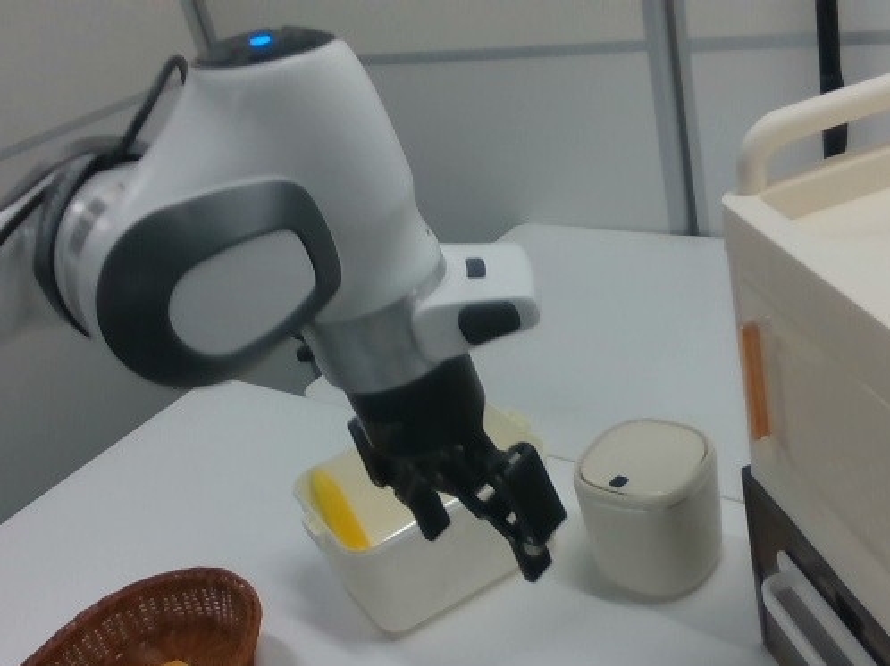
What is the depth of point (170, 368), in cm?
49.6
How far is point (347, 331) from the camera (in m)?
0.557
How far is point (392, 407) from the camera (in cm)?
59.6
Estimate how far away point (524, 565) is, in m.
0.668
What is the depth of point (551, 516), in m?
0.639
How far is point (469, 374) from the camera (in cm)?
61.5
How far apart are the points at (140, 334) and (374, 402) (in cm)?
15.0
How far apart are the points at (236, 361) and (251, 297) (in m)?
0.033
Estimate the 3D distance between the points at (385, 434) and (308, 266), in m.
0.137
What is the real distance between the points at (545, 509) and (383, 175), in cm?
22.5
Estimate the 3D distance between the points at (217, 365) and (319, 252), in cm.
7.1
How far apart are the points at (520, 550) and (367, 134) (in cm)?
27.0
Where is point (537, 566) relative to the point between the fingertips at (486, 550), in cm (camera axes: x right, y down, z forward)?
3.1, 0.5, -4.6
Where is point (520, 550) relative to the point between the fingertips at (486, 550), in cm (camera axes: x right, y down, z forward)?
2.1, -0.6, -5.4
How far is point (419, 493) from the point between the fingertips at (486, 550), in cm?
5.9
